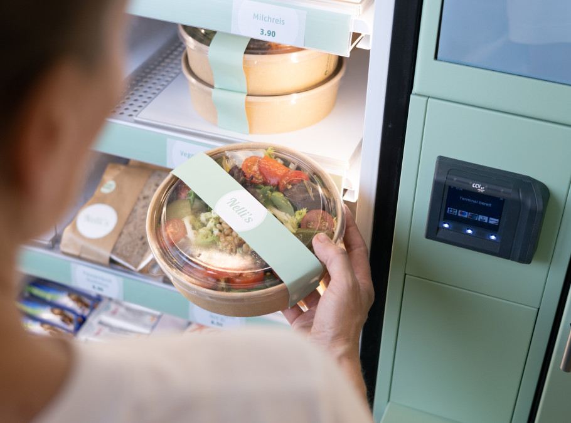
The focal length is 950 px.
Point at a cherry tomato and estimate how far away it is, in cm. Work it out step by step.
Position in the image: (246, 280)
Edge pixels: (229, 283), (263, 277)
Size in pixels = √((263 - 229)² + (283 - 277)²) = 35 px
True size ≈ 2.7 cm
Depth = focal length · true size / size in pixels = 950 · 2.7 / 35 = 73.3 cm
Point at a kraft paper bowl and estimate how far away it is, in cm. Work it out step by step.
Position in the image: (191, 261)
Edge pixels: (174, 286), (330, 178)
Size in pixels = √((330 - 174)² + (286 - 178)²) = 190 px
True size ≈ 15.2 cm
Depth = focal length · true size / size in pixels = 950 · 15.2 / 190 = 76.0 cm
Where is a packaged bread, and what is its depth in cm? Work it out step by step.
Position in the image: (115, 218)
Edge pixels: (90, 261), (144, 167)
Size in pixels = √((144 - 90)² + (261 - 167)²) = 108 px
True size ≈ 11.3 cm
Depth = focal length · true size / size in pixels = 950 · 11.3 / 108 = 99.4 cm
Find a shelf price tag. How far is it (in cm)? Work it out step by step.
Position in the image: (214, 319)
Edge pixels: (190, 314), (243, 324)
Size in pixels = √((243 - 190)² + (324 - 314)²) = 54 px
True size ≈ 5.6 cm
Depth = focal length · true size / size in pixels = 950 · 5.6 / 54 = 98.5 cm
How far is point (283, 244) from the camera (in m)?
0.751
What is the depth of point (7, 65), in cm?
43.7
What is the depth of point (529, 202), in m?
0.717
